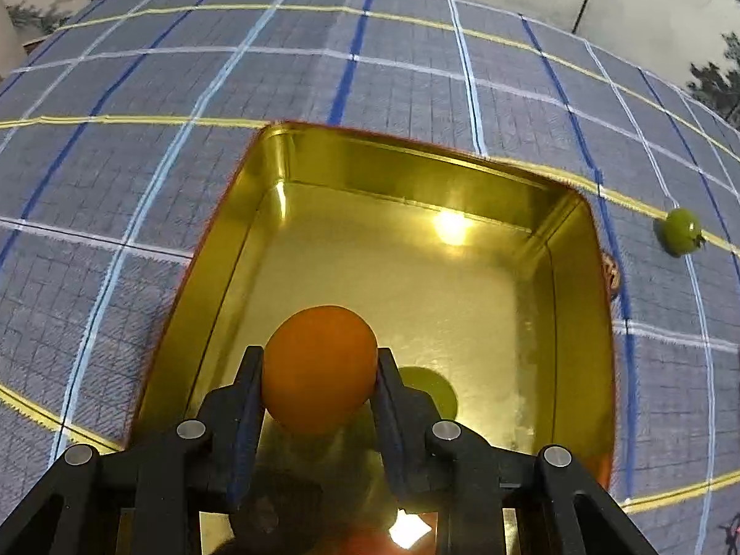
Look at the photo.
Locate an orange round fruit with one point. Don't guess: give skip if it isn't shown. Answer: (320, 366)
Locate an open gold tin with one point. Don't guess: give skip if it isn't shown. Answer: (581, 310)
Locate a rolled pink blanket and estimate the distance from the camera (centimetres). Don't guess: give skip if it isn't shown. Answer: skip
